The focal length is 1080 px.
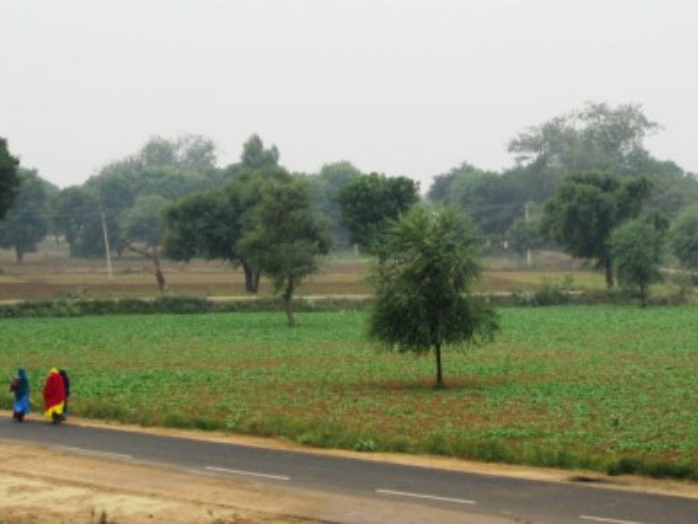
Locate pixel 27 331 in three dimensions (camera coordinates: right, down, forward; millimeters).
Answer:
(-19604, 4235, 67543)

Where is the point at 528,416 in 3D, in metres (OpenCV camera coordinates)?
(5.66, 4.88, 33.97)

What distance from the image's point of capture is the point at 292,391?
40354mm

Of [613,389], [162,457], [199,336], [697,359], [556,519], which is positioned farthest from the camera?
[199,336]

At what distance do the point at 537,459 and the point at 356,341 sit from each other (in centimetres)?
3405

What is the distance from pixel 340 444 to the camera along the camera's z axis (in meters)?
29.0

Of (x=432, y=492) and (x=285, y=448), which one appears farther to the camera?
(x=285, y=448)

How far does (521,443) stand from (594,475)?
13.4 ft

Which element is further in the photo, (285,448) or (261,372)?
(261,372)

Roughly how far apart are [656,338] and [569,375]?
61.1ft

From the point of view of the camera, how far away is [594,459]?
85.4ft

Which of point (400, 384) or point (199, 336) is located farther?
point (199, 336)

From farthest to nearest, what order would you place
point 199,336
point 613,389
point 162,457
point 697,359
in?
point 199,336 > point 697,359 > point 613,389 > point 162,457

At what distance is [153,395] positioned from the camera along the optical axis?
3936cm

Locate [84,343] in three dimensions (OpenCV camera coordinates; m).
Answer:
(-14.34, 4.44, 59.84)

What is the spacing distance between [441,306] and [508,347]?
17.4m

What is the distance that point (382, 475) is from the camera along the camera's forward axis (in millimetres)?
25154

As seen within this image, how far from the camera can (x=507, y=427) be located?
31762 millimetres

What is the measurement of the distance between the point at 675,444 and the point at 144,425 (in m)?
15.4

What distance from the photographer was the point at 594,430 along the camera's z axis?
101 ft

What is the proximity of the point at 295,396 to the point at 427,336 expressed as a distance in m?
5.52

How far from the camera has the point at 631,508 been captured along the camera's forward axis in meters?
21.6

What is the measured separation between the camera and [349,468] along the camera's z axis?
2609 cm
